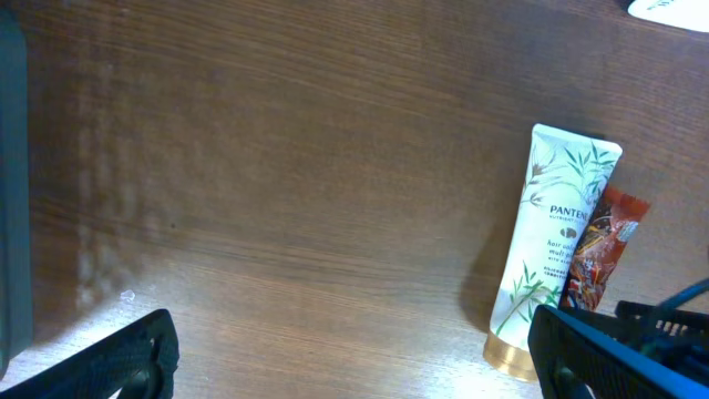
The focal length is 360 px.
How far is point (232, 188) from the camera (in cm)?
32.2
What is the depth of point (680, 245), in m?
0.33
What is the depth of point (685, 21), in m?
0.28
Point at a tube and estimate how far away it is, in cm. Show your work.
Pixel: (572, 160)
Edges: (516, 376), (578, 135)
Size in the image = sqrt((578 - 516)**2 + (376 - 135)**2) = 249 px
Real size ~ 21.2 cm
Distance from the camera = focal length * real size / size in the image = 360 * 21.2 / 249 = 30.7 cm
